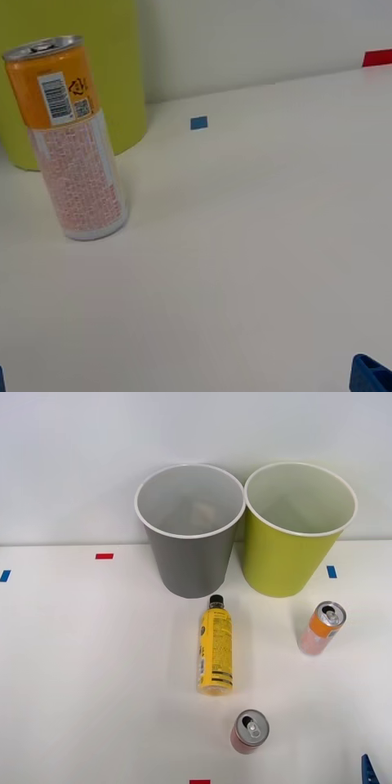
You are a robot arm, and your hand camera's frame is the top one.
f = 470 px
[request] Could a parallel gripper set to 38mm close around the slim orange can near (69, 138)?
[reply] No
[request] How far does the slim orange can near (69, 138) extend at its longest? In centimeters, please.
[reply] 13.9cm
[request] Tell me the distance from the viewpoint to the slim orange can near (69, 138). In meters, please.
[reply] 0.299m
